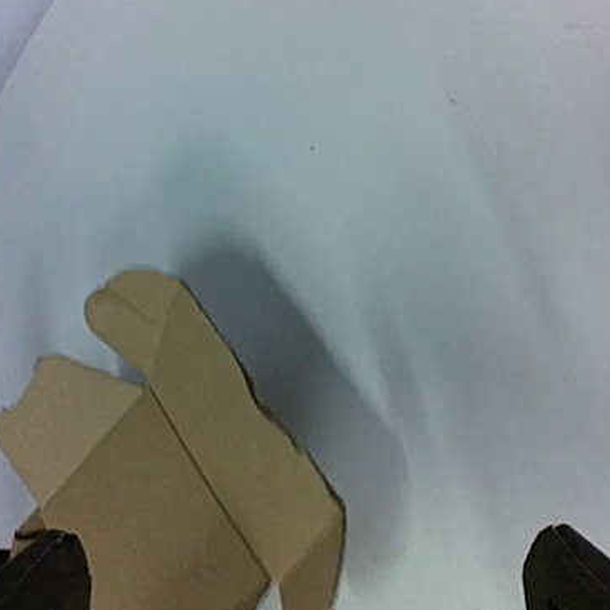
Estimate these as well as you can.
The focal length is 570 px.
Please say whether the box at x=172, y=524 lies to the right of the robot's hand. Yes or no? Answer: No
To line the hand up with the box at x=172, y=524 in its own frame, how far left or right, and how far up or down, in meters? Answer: Left: 0.053 meters / down: 0.090 meters.
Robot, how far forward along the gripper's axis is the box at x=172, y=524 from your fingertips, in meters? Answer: 0.081 meters.
